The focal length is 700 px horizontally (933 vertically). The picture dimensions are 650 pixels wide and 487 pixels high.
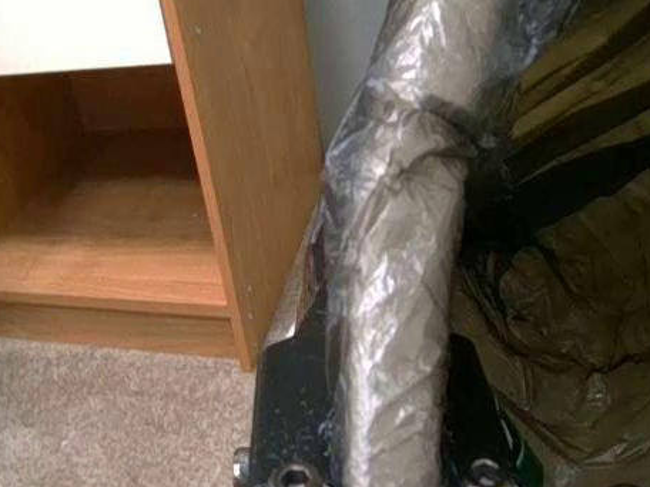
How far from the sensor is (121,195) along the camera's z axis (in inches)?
38.17

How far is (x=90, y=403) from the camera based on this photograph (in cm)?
79.6

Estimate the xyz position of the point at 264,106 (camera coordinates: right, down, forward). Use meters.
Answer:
(-0.069, -0.118, 0.799)

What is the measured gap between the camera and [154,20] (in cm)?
61.6

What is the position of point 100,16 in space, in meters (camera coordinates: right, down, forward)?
(-0.202, -0.154, 0.625)

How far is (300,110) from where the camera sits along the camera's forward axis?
0.909 m

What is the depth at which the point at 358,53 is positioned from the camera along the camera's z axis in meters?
0.932

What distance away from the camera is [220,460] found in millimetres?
717

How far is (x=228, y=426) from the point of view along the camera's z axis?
29.37 inches

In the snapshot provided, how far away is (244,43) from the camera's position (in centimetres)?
74.5

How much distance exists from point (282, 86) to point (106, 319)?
1.001 ft

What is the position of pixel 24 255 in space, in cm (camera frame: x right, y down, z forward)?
(-39.6, 1.2, 91.0)

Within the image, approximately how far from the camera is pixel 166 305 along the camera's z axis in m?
0.808
